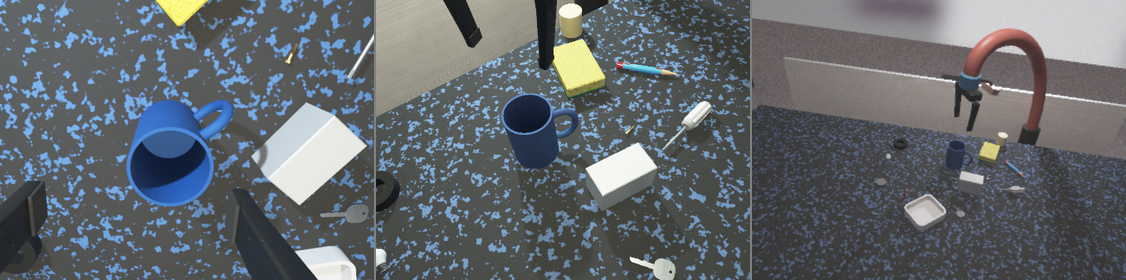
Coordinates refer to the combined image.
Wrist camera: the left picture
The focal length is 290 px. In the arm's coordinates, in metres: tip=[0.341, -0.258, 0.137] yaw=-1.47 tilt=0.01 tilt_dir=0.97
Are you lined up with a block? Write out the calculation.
Block: at (307, 152)
Going straight down, the gripper lands at: (152, 112)
Offset right in the image: about 0.151 m
Offset up in the image: about -0.019 m
Image right, in the arm's axes = (cos(yaw), sin(yaw)) = (cos(-1.47), sin(-1.47)) = (0.101, -0.995)
Image up, in the arm's axes = (-sin(yaw), cos(yaw)) = (0.995, 0.101)
Move = offset right * image right + offset up * image up = 0.151 * (0.101, -0.995) + (-0.019) * (0.995, 0.101) = (-0.004, -0.152) m
New position = tip + move = (0.341, -0.258) + (-0.004, -0.152) = (0.337, -0.410) m
Distance to move = sqrt((-0.004)^2 + (-0.152)^2) = 0.152 m
Lined up (within 0.02 m)? 0.152 >= 0.02, so no
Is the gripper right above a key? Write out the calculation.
Key: at (351, 213)
Going straight down, the gripper lands at: (152, 112)
Offset right in the image: about 0.249 m
Offset up in the image: about -0.119 m
Image right, in the arm's axes = (cos(yaw), sin(yaw)) = (cos(-1.47), sin(-1.47)) = (0.101, -0.995)
Image up, in the arm's axes = (-sin(yaw), cos(yaw)) = (0.995, 0.101)
Move = offset right * image right + offset up * image up = 0.249 * (0.101, -0.995) + (-0.119) * (0.995, 0.101) = (-0.093, -0.260) m
New position = tip + move = (0.341, -0.258) + (-0.093, -0.260) = (0.248, -0.518) m
Distance to move = sqrt((-0.093)^2 + (-0.260)^2) = 0.276 m
Lined up (within 0.02 m)? 0.276 >= 0.02, so no
